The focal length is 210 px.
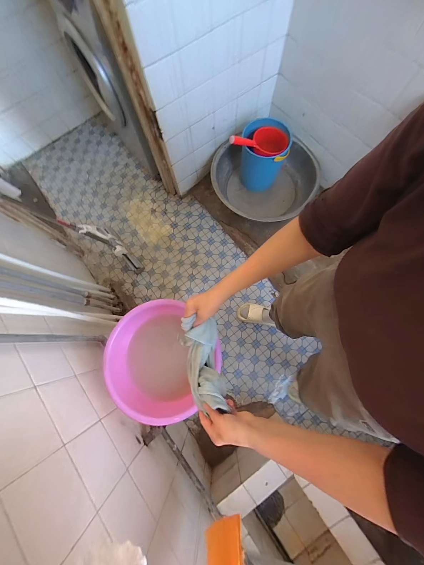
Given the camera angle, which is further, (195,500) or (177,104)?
(177,104)

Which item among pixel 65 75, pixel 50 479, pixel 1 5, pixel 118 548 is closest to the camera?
pixel 118 548

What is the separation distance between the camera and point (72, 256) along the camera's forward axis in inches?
50.38

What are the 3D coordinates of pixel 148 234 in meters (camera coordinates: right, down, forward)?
(-0.435, -0.330, 1.468)

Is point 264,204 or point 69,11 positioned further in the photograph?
point 264,204

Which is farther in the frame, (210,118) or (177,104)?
(210,118)

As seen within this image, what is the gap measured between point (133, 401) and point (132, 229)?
1135 millimetres

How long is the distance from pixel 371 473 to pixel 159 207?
1.566 metres

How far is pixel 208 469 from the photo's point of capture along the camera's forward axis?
1.036m

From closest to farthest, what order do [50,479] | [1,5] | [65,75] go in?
[50,479] < [1,5] < [65,75]

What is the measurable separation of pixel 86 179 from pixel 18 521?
1.805 m

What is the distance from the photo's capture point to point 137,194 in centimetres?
154.1

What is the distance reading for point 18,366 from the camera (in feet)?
1.705

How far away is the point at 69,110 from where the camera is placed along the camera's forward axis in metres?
1.526

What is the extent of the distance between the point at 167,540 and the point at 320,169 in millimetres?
1715

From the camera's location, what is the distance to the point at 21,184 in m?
1.569

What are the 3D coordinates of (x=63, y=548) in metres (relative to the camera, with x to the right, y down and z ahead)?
(-0.259, 0.463, 0.375)

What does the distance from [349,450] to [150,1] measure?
1280 mm

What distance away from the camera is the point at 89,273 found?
135.6 centimetres

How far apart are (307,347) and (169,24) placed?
62.21 inches

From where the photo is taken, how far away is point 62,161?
1.632 metres

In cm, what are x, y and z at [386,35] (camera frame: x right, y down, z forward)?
(61.6, -87.3, 75.8)

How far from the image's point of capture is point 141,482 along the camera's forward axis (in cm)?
63.2
